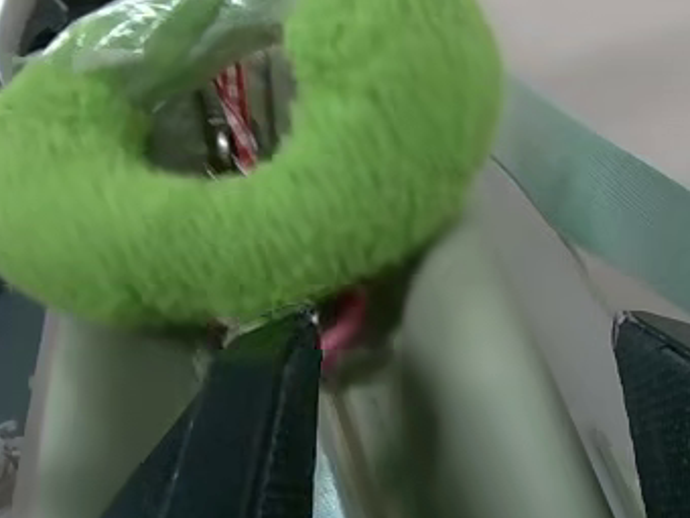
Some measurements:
the depth at the spot at x=118, y=21? Roughly is fine. Don't use digits.
Eleven centimetres
Could you work out the distance between the spot at x=477, y=319 and the spot at x=118, y=21? Roughly is fine. Don't use digits.
Six centimetres
Where along the depth axis is the spot at x=134, y=171, counting from the camera? Roughly is fine. Don't use digits.
Eleven centimetres
Based on this photo, what's the distance between the spot at x=228, y=70 and the spot at x=134, y=171? Roughly is fine. Don't use digits.
Two centimetres
